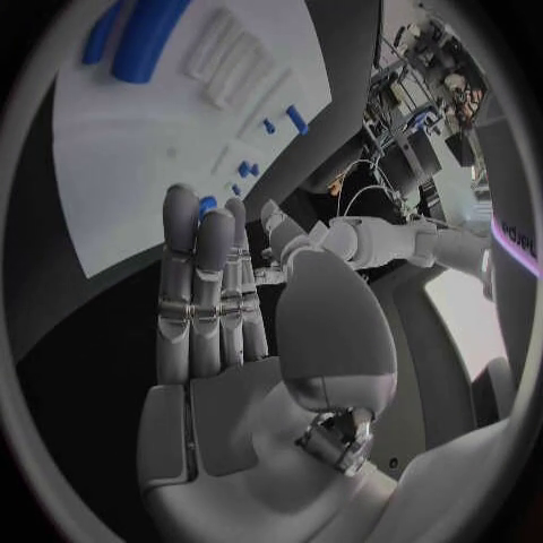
### Please report the distance between the lens and the surface at (310, 140).
A) 13.9 in
B) 28.6 in
A) 13.9 in

### Pick the farther one: the surface at (183, 166) or the surface at (269, 165).
A) the surface at (183, 166)
B) the surface at (269, 165)
B) the surface at (269, 165)

### What's the range from the camera to the surface at (324, 204)?
A) 163.5 in
B) 243.3 in
C) 109.8 in
C) 109.8 in

